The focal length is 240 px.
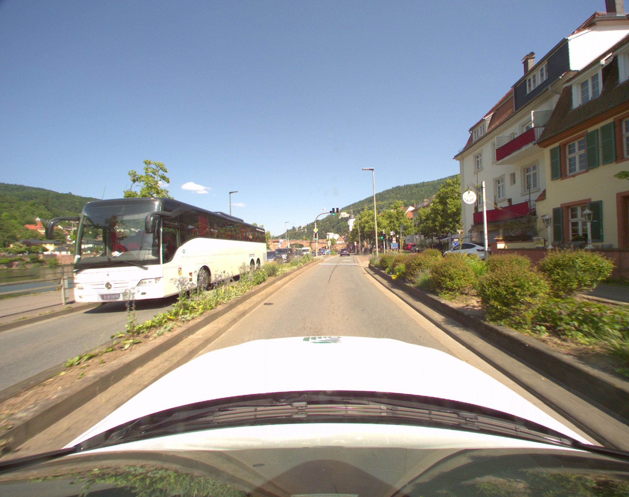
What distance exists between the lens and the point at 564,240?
1237 centimetres

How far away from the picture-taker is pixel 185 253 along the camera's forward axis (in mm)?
7972

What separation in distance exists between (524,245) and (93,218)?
1806 centimetres

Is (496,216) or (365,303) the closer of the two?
(365,303)

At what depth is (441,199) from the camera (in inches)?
1521

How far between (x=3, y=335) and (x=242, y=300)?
5.45 metres

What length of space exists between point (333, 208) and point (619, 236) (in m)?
20.5

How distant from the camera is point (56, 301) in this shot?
8.63 m

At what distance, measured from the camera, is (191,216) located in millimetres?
9370

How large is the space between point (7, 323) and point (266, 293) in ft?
21.3

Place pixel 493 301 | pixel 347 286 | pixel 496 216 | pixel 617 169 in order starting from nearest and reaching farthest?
1. pixel 493 301
2. pixel 347 286
3. pixel 617 169
4. pixel 496 216

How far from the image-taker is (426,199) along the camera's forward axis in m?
65.3

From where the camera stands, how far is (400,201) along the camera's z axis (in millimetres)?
47234

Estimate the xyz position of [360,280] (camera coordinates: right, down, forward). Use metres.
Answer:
(1.92, 1.52, 10.96)

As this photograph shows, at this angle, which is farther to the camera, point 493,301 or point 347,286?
point 347,286

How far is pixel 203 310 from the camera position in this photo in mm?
4822

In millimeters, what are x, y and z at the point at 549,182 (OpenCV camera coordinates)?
(12802, -3550, 13065)

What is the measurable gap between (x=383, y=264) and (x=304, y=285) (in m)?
4.74

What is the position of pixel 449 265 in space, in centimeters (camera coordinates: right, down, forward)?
(307, 43, 555)

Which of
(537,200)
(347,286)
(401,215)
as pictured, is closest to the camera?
(347,286)

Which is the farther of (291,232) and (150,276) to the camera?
(291,232)

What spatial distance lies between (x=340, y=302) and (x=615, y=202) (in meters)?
13.2

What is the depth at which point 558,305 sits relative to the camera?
10.9 feet
